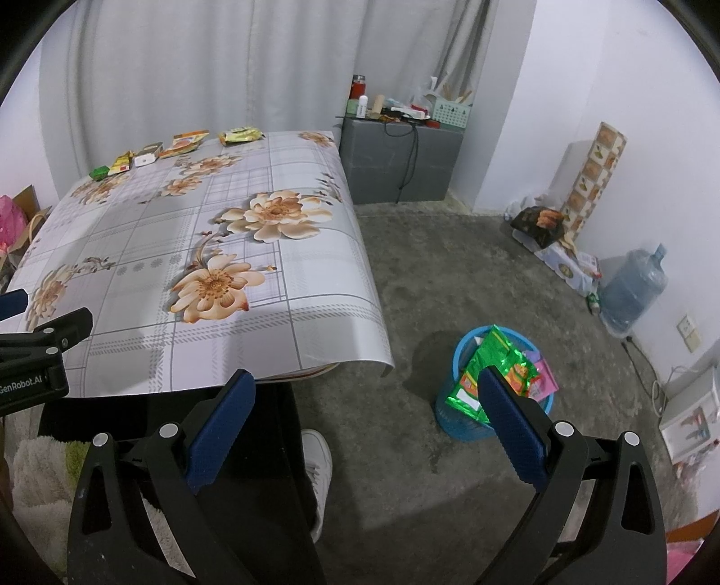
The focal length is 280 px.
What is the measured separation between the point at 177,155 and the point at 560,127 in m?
1.731

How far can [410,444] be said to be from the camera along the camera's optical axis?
556mm

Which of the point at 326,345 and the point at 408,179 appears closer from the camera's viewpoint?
the point at 326,345

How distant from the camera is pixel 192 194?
0.251 m

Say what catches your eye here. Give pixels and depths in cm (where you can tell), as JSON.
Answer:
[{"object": "grey cabinet", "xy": [401, 160], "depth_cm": 108.9}, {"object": "blue basket", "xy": [459, 425], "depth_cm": 52.7}, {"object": "water jug", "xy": [635, 288]}]

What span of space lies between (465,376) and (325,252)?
0.375 m

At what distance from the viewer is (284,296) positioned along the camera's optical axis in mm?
179

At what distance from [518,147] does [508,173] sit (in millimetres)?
163

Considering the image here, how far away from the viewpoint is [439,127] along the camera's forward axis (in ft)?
3.419

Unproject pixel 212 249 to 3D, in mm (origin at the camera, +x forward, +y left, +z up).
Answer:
(198, 127, 40)

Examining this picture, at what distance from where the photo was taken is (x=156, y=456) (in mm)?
49

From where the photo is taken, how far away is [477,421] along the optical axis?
1.459 ft

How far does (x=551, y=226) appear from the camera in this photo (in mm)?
1072

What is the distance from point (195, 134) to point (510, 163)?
4.526 feet

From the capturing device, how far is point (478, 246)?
1.142m

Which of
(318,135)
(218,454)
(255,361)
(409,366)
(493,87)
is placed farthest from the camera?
(493,87)

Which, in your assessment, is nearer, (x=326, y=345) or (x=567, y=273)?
(x=326, y=345)

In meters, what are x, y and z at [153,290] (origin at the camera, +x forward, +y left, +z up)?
(0.162, 0.162, 0.006)
